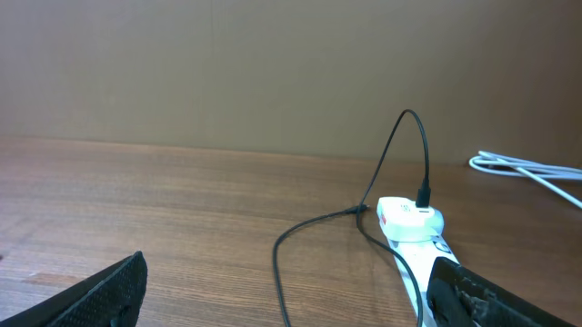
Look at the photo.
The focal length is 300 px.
closer: the spot at pixel (386,310) or the spot at pixel (539,44)	The spot at pixel (386,310)
the spot at pixel (145,135) → the spot at pixel (546,291) length	28 in
spatial distance the spot at pixel (539,44) to the spot at pixel (141,28)	28 in
camera distance the spot at pixel (145,135) minus the spot at pixel (546,291)	13 in
the spot at pixel (141,28) depth value	22 in
distance camera to the spot at pixel (224,16)	21 in
the spot at pixel (495,86) distance to camera	21 in
